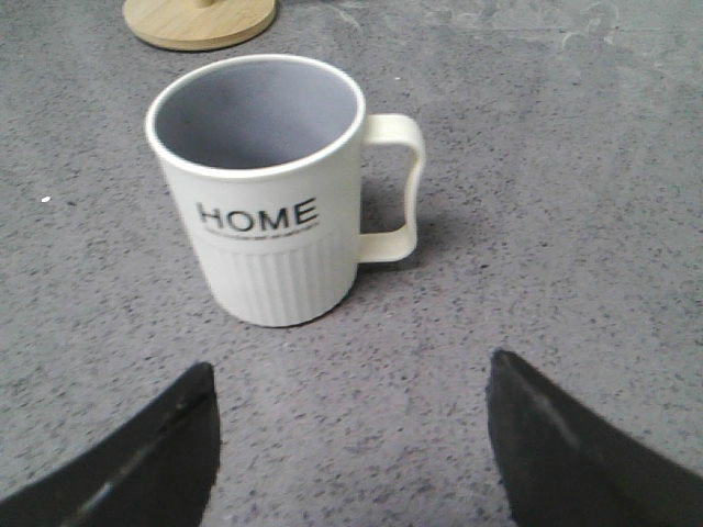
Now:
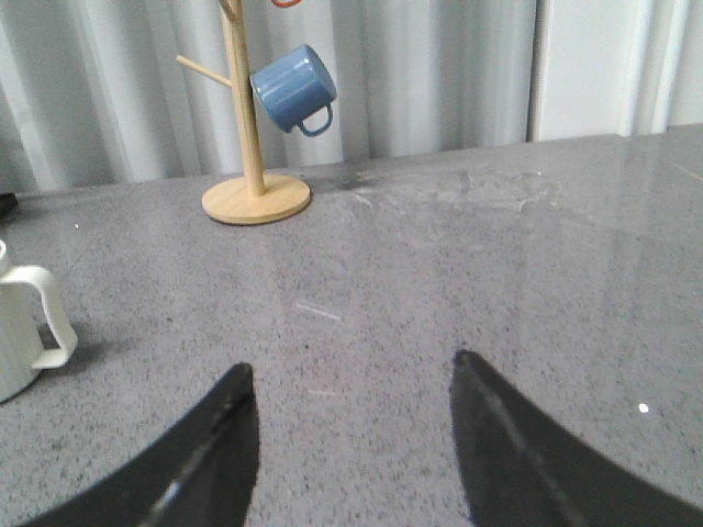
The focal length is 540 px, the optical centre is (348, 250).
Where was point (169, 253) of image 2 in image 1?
[76, 91]
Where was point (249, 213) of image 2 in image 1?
[189, 34]
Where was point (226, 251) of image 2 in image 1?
[157, 94]
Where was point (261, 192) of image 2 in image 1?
[207, 2]
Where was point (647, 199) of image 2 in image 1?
out of view
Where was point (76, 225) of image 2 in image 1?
out of view
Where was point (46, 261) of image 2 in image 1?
out of view
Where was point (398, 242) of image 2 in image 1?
[395, 91]
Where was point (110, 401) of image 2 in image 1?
out of view
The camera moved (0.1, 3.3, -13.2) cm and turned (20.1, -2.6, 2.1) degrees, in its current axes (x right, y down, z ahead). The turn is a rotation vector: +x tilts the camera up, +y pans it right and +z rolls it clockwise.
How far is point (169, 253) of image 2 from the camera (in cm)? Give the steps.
Same point in image 1: (76, 91)
Lens distortion: small
Without the rotation = (76, 91) rotated by (-20.1, 2.6, -2.1) degrees = (113, 295)
Shift in x = 113 − 169 = -56 px
Pixels from centre = 113 − 348 = -235 px
Depth = (focal length × move right − pixels from centre × move ahead) / shift = (540 × 0.1 − (-235) × (-13.2)) / (-56) = (54 − 3102) / (-56) = -3048 / (-56) = 54.4 cm
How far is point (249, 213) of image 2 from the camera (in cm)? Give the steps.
Same point in image 1: (189, 34)
Lens distortion: small
Without the rotation = (189, 34) rotated by (-20.1, 2.6, -2.1) degrees = (222, 240)
Shift in x = 222 − 249 = -27 px
Pixels from centre = 222 − 348 = -126 px
Depth = (focal length × move right − pixels from centre × move ahead) / shift = (540 × 0.1 − (-126) × (-13.2)) / (-27) = (54 − 1663.2) / (-27) = -1609.2 / (-27) = 59.6 cm
